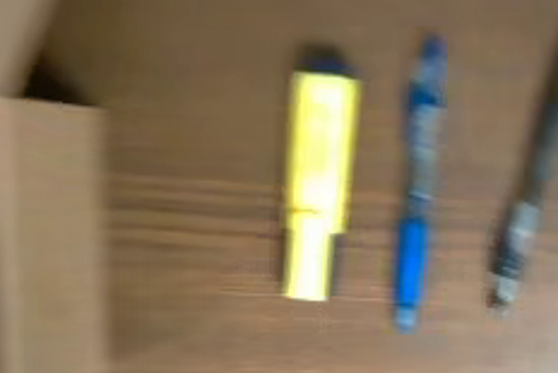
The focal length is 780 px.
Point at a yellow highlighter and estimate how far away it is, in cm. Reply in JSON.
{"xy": [325, 92], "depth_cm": 37.2}
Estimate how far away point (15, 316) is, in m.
0.31
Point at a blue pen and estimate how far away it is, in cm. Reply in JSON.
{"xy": [426, 87], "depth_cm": 37.8}
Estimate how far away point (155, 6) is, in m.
0.38
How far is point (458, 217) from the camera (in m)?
0.39
